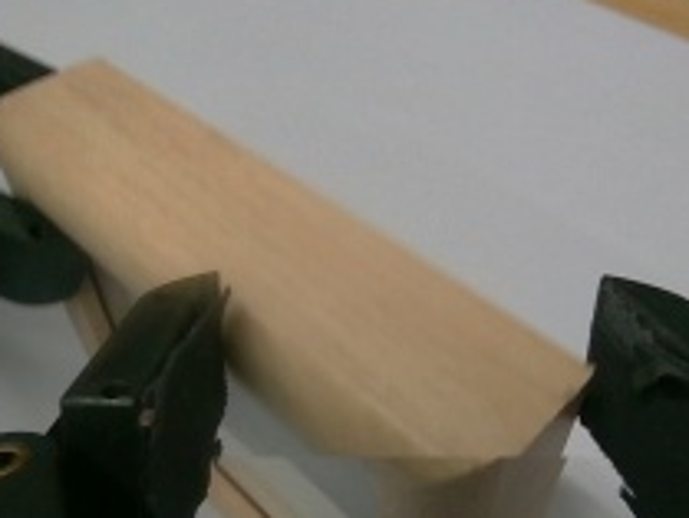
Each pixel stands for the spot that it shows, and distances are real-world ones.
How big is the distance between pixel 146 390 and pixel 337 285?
3.7 centimetres

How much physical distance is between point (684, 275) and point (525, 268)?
5.8 centimetres

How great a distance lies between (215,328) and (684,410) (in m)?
0.053

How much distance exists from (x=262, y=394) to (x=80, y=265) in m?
0.059

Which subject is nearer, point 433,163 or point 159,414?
point 159,414

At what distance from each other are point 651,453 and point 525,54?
33.4cm

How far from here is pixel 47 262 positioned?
142mm

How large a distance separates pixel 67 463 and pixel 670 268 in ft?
0.828

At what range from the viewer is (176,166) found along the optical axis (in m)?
0.136

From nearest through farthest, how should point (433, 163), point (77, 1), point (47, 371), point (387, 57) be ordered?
point (47, 371), point (433, 163), point (387, 57), point (77, 1)

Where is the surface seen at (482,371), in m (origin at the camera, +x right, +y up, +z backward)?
(0.017, -0.014, -0.086)

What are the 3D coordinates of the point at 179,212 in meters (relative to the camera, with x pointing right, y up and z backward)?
(-0.029, 0.008, -0.127)

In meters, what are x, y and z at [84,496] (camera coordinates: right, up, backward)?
(-0.025, -0.023, -0.066)

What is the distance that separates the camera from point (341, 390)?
90mm

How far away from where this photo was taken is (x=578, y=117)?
13.42 inches

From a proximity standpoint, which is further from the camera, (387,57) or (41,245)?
(387,57)

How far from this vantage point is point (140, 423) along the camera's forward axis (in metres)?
0.065

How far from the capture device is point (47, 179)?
135 millimetres

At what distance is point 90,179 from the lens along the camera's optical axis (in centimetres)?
13.2

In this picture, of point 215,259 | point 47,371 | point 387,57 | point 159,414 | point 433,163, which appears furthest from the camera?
point 387,57

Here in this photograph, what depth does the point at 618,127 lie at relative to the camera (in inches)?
13.16

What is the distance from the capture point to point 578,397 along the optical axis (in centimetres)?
8.8

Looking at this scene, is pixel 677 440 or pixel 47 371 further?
pixel 47 371
